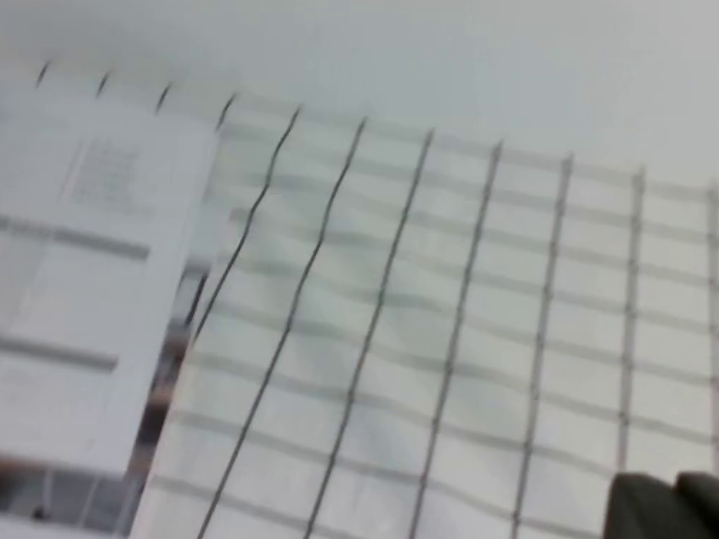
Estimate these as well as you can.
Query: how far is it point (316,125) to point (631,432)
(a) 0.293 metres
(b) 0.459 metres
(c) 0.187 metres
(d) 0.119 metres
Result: (a)
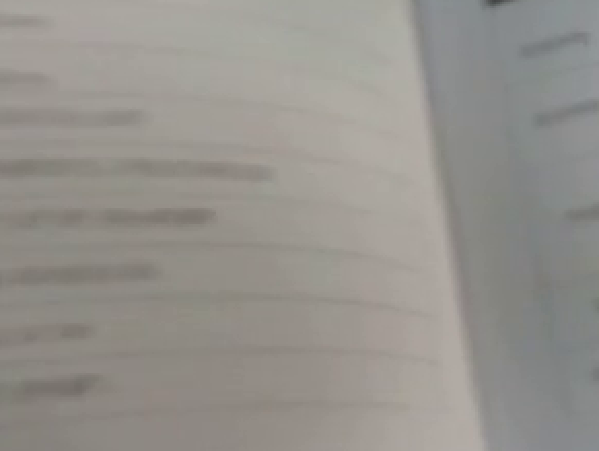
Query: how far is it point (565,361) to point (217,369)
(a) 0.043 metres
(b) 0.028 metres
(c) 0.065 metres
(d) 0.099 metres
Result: (c)
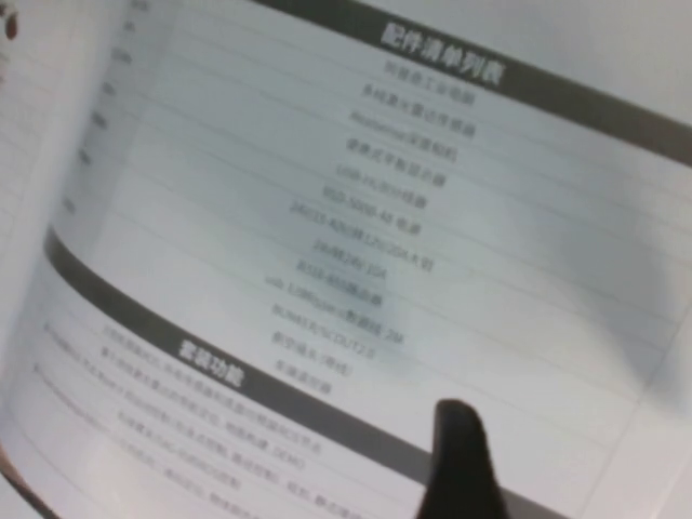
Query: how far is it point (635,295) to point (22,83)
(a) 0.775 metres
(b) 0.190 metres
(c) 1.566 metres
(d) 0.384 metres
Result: (b)
